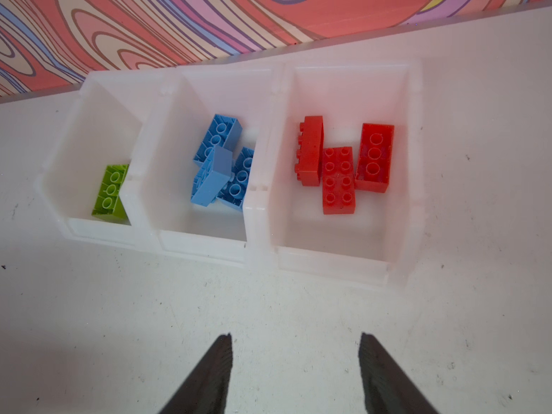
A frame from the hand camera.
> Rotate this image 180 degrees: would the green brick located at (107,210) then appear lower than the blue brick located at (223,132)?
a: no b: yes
a
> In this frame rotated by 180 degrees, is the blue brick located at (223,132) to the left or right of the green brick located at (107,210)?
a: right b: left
b
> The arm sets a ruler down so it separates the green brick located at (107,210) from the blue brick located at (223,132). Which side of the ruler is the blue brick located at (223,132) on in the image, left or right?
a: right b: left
a
